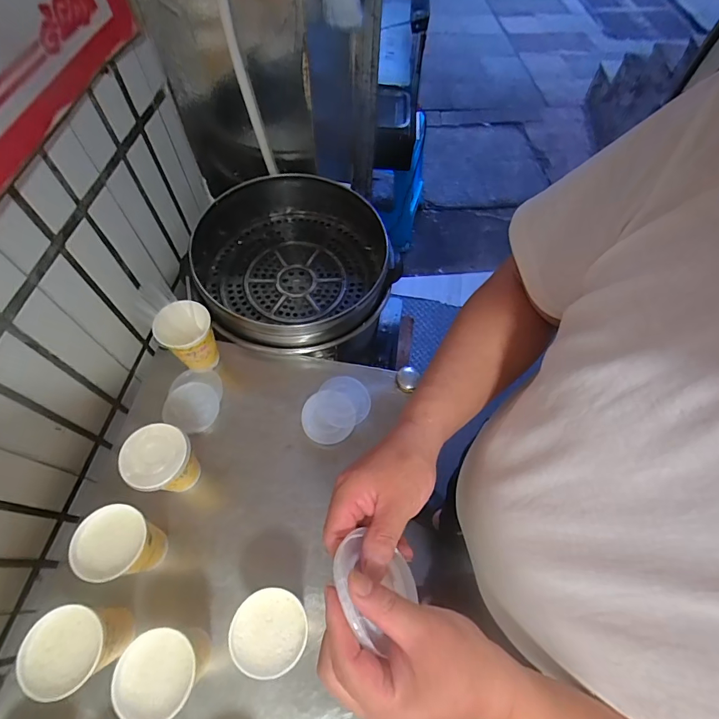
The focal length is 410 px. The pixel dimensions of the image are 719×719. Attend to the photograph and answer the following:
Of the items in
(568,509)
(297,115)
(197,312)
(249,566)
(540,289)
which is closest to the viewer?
(568,509)

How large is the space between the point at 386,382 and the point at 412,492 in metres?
0.340

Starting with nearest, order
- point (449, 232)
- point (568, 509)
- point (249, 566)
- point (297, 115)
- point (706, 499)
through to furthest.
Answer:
point (706, 499), point (568, 509), point (249, 566), point (297, 115), point (449, 232)

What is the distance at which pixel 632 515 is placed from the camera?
242 millimetres

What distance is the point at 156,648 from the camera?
40.9cm

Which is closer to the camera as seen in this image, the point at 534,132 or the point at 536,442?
the point at 536,442

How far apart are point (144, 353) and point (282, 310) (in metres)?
0.250

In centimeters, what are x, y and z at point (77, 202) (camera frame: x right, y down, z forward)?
(-35.6, -19.9, 51.5)

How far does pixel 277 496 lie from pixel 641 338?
1.594 ft

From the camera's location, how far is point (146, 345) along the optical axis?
700 millimetres

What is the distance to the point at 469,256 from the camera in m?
1.858

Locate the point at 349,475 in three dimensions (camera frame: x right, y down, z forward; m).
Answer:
(-0.008, 0.091, 0.319)

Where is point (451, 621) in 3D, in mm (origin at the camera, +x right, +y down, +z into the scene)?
(60, 171, 265)

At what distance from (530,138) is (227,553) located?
7.358 feet

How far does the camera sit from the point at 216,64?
66.1 cm

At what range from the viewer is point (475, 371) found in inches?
15.14

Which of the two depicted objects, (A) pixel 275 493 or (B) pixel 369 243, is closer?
(A) pixel 275 493

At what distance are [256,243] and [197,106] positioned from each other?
257 mm

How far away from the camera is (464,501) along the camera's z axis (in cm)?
42.2

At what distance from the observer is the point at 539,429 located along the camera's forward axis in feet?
0.997

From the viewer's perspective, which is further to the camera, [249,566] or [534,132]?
[534,132]

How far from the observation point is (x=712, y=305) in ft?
0.663

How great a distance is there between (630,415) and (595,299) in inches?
2.94
